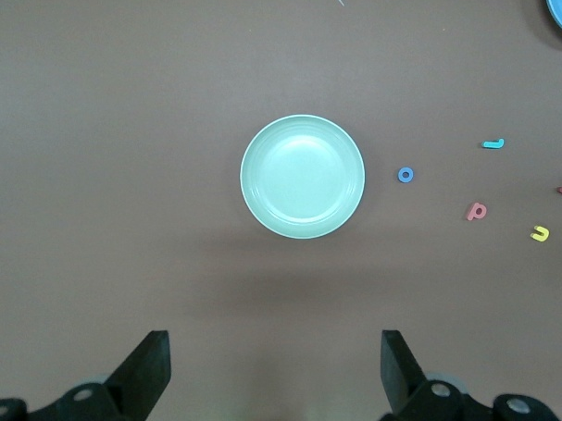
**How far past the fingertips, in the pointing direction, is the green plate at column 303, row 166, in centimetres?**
42.8 centimeters

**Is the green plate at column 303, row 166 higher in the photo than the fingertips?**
yes

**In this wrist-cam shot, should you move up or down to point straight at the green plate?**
up

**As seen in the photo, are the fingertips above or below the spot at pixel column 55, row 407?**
above

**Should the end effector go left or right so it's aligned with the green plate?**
right

